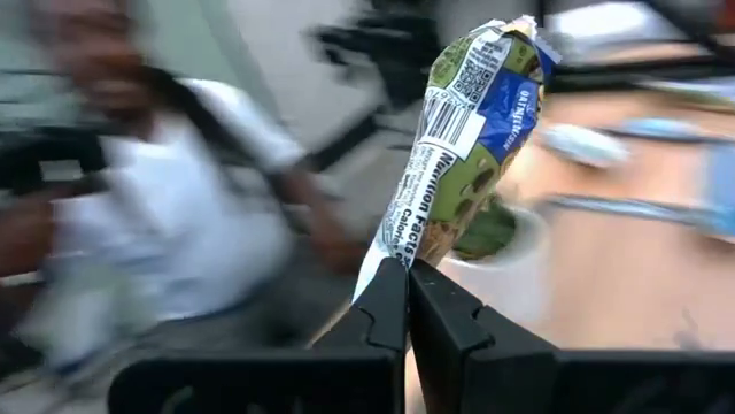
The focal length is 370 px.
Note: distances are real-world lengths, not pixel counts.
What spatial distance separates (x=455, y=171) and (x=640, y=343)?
240 millimetres

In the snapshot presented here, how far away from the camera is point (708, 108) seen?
0.445 metres

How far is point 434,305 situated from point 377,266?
3.3 cm

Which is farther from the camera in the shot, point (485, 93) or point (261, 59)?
point (261, 59)

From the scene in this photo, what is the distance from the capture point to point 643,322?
10.43 inches

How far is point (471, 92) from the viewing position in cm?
11.0

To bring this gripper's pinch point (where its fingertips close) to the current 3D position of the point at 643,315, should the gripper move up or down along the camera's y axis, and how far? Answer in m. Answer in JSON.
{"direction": "down", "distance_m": 0.060}

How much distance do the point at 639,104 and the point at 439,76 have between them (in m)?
0.531

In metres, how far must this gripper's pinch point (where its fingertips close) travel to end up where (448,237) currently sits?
0.019

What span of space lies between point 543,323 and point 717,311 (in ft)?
0.363

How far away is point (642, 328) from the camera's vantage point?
26.2 cm

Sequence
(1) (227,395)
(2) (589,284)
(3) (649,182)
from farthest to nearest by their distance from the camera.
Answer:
1. (3) (649,182)
2. (2) (589,284)
3. (1) (227,395)

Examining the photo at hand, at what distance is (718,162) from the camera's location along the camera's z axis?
36.6cm

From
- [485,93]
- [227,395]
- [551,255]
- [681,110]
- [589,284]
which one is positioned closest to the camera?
[227,395]

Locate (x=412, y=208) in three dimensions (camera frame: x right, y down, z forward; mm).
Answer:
(13, 0, 106)

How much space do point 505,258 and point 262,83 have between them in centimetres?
190.2

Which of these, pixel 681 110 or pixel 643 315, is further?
pixel 681 110

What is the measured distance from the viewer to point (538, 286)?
10.69 inches

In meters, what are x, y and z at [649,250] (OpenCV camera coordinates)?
(0.238, 0.036, 0.313)

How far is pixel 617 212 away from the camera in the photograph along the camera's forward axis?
36.1cm

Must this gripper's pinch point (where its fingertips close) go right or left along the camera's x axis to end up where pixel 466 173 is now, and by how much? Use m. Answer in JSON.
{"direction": "right", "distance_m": 0.019}

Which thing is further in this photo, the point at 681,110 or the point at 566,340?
the point at 681,110

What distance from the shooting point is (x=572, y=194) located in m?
0.404

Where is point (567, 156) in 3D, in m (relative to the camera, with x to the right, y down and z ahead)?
(0.245, -0.062, 0.454)

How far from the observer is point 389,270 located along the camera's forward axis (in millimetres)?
94

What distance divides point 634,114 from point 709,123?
0.268 ft

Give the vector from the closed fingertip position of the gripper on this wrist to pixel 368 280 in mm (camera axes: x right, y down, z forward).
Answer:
(-11, 2, -1)
